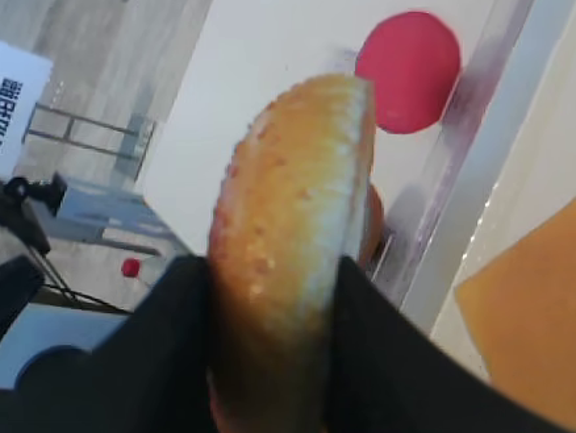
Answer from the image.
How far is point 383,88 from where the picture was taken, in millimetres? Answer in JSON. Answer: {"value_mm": 391}
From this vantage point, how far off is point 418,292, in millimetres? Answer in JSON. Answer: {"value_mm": 396}
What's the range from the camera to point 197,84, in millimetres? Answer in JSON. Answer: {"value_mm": 737}
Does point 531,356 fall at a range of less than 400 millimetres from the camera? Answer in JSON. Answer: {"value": true}
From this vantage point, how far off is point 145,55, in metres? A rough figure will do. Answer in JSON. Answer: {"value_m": 3.22}
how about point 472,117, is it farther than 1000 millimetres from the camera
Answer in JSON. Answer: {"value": false}
